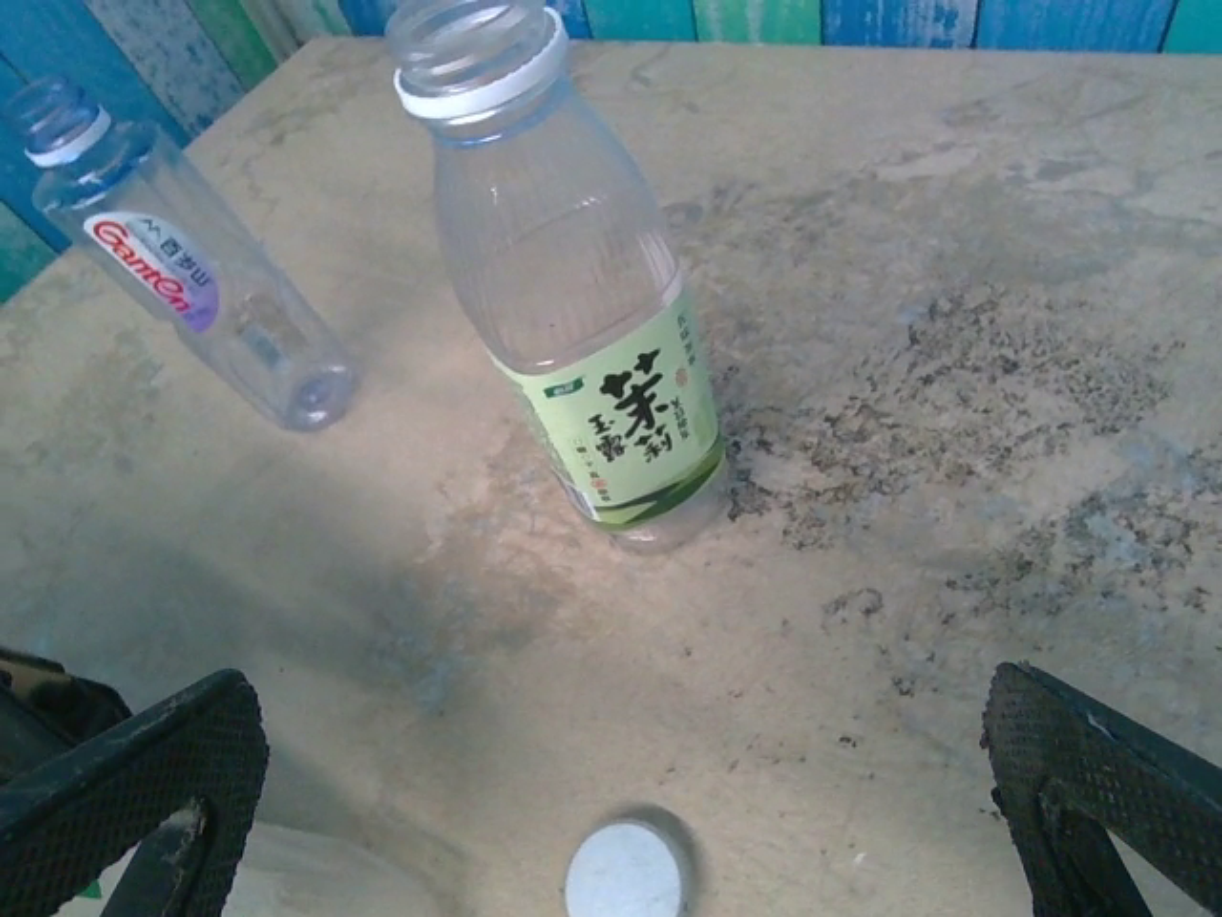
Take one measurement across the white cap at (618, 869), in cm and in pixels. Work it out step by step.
Physical span ≈ 3.6 cm
Opposite edges: (569, 869), (684, 869)
Apparent span = 684 - 569 = 115 px
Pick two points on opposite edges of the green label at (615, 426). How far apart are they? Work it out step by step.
Physical span ≈ 5.7 cm
Opposite edges: (550, 453), (711, 387)
Apparent span = √((711 - 550)² + (453 - 387)²) = 174 px
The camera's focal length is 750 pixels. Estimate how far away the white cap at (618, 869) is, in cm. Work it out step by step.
Depth = focal length · physical span / apparent span = 750 · 3.6 / 115 = 23.5 cm
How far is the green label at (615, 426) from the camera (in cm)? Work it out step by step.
Depth = focal length · physical span / apparent span = 750 · 5.7 / 174 = 24.6 cm
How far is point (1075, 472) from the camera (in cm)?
27.2
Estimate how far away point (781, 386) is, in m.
0.330
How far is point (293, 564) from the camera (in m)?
0.349
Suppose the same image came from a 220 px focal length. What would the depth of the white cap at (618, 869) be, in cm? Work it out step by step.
Depth = focal length · physical span / apparent span = 220 · 3.6 / 115 = 6.9 cm
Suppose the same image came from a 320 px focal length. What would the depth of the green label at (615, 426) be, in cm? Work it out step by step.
Depth = focal length · physical span / apparent span = 320 · 5.7 / 174 = 10.5 cm
